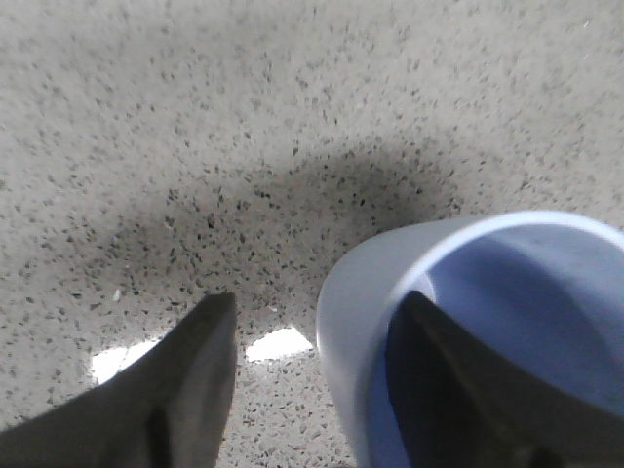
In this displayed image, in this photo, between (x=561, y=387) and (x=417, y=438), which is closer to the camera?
(x=417, y=438)

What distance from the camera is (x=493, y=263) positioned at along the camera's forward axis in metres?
0.158

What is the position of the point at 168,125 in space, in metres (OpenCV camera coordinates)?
(-0.056, -0.034, 0.187)

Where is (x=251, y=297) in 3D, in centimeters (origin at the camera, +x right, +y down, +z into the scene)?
(-2.5, 3.4, 19.1)

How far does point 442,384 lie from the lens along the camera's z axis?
0.284 ft

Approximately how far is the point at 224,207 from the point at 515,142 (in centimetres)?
12.9

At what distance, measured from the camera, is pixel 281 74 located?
19.5 cm

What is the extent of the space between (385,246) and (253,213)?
0.068m

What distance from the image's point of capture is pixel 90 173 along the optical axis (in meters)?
0.182

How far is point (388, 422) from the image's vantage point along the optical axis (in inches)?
4.35

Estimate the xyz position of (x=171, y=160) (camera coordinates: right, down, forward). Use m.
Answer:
(-0.055, -0.020, 0.187)

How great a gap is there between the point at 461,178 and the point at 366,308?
0.390 feet

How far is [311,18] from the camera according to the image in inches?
7.80

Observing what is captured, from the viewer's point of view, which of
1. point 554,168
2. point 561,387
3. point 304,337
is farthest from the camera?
point 554,168

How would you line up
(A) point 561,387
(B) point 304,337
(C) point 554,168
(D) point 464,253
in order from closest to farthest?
1. (A) point 561,387
2. (D) point 464,253
3. (B) point 304,337
4. (C) point 554,168

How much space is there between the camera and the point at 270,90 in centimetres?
19.4

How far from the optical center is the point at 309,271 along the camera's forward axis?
19.6cm

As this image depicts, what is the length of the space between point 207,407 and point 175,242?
103mm

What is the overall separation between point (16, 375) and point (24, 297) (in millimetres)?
29

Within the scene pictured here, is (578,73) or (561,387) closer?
(561,387)

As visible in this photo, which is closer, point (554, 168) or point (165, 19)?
point (165, 19)

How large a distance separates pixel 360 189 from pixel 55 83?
124 millimetres

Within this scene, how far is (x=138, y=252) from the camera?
0.606 feet
